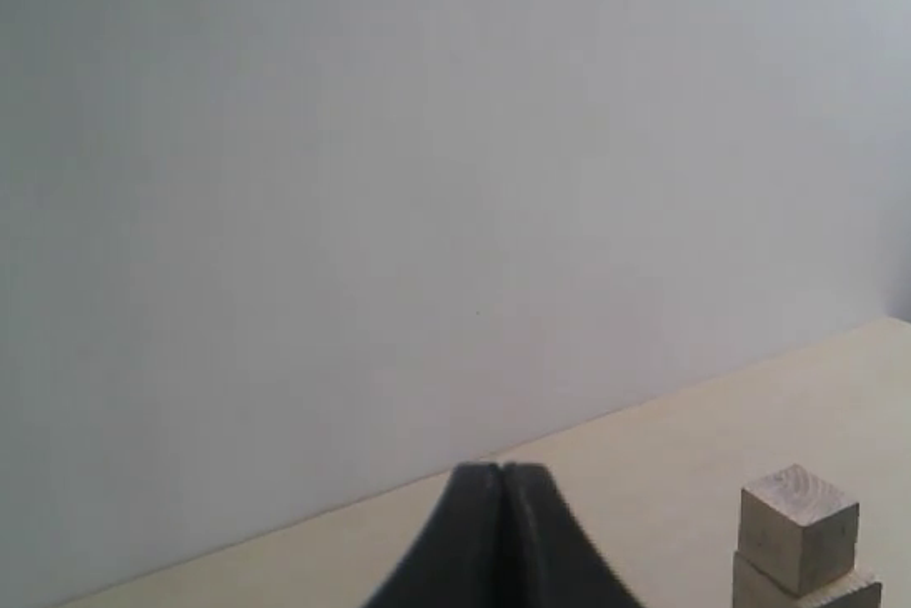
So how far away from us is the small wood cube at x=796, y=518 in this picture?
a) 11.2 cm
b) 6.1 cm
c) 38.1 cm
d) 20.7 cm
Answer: c
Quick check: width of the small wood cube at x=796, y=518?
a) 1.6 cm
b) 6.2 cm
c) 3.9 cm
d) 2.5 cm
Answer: b
